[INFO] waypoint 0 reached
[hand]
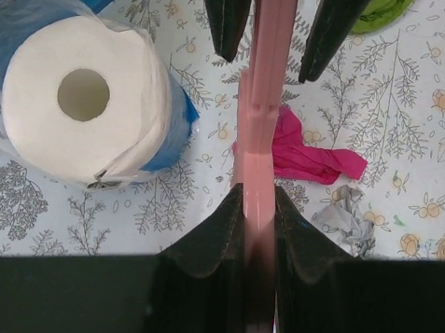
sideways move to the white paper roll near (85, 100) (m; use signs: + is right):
-0.117
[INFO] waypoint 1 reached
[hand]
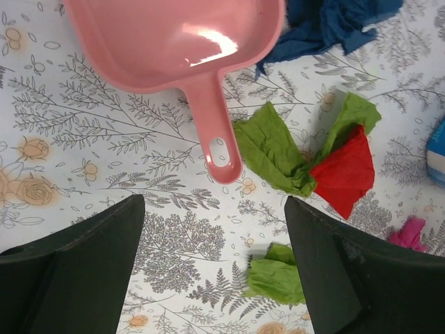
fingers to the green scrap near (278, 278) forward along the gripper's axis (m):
0.020
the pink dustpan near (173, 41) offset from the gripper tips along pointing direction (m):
0.124
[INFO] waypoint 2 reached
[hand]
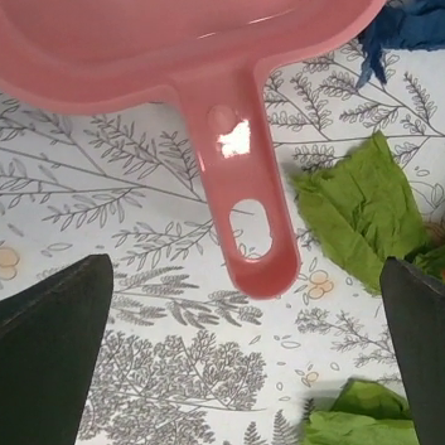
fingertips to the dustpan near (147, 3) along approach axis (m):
0.077
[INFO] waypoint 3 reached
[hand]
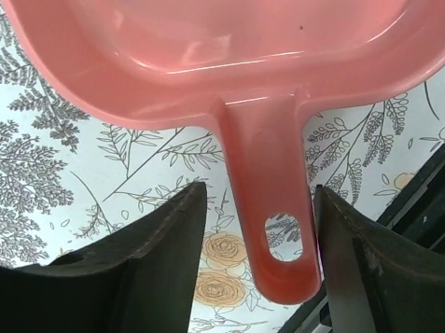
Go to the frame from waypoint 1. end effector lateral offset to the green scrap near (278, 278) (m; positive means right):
+0.070
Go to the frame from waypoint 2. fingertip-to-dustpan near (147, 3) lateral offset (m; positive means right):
-0.034
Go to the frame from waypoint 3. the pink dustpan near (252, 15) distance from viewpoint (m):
0.128
